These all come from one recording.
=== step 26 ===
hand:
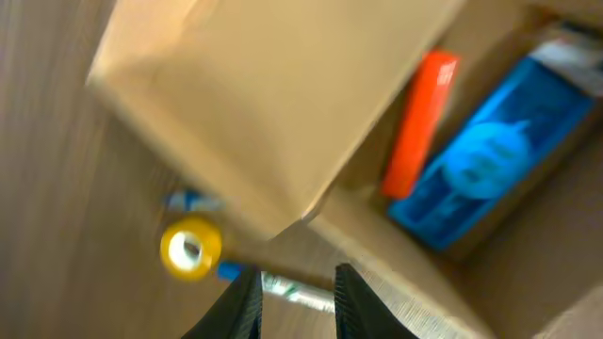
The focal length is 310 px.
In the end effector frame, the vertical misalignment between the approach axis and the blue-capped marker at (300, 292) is 15.0 cm down.
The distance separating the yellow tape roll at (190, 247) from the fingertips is 22.5 cm.
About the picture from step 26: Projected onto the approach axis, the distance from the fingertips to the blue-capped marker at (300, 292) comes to 13.0 cm.
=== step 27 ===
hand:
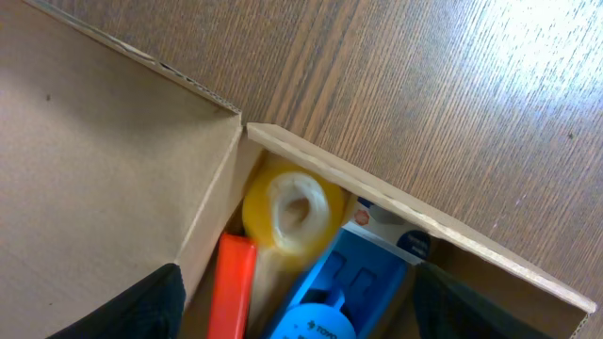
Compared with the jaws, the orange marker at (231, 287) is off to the left.
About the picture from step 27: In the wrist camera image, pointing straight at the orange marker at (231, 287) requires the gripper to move down.
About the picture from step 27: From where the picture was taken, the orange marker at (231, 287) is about 17.5 cm away.
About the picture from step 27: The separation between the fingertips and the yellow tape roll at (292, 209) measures 9.7 cm.
